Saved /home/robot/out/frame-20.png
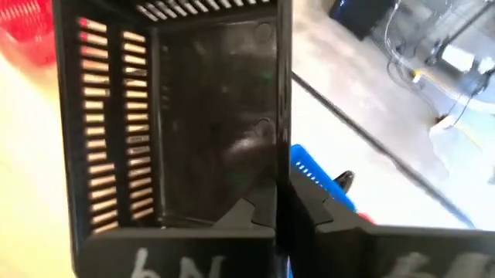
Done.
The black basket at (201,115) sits 0.15m from the camera.
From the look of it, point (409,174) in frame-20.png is 1.71m from the camera.
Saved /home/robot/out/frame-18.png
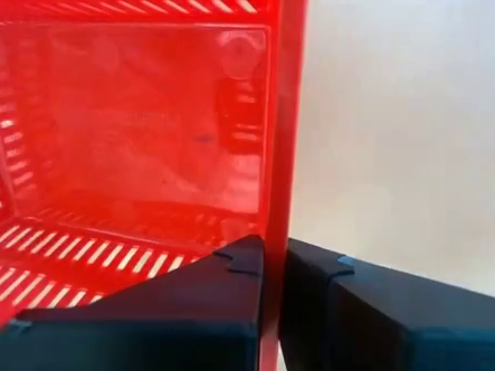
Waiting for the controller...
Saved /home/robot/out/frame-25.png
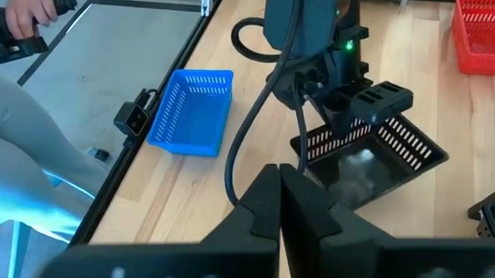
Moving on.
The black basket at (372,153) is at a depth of 0.45m.
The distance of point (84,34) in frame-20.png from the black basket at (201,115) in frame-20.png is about 0.07m.
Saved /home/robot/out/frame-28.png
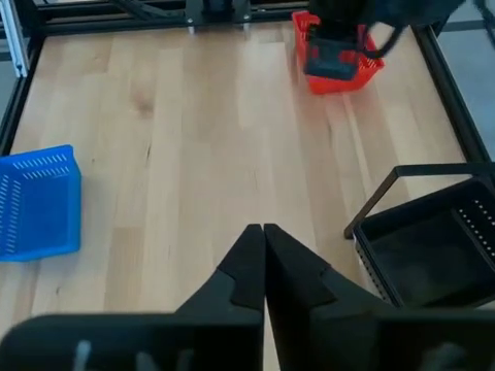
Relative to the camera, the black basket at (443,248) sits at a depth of 0.41m.
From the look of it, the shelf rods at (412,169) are 0.31m from the camera.
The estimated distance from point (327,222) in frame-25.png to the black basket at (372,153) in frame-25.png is 0.42m.
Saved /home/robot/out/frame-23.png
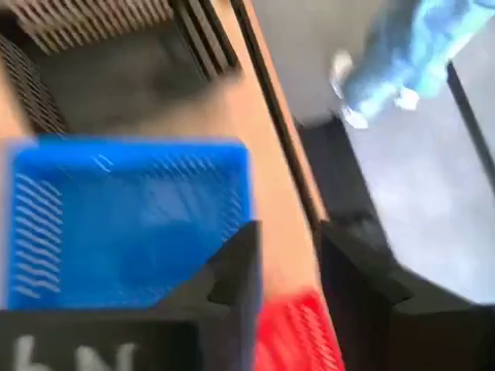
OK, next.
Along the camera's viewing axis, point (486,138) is 1.49m out.
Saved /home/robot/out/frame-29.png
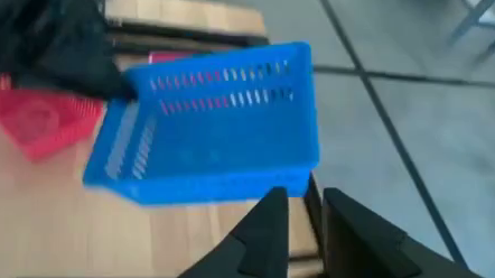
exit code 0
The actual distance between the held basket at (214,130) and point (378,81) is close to 2.36m.
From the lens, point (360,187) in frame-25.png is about 0.42m away.
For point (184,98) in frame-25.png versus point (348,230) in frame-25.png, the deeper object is point (184,98) in frame-25.png.
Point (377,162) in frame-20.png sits 1.68m from the camera.
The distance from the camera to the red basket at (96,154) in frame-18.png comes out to 0.20m.
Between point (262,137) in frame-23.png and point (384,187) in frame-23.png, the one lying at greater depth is point (384,187) in frame-23.png.
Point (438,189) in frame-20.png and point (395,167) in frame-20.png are 0.34m apart.
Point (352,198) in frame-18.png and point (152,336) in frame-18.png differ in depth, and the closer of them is point (152,336) in frame-18.png.
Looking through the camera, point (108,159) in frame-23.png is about 0.22m away.
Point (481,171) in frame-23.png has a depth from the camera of 1.46m.
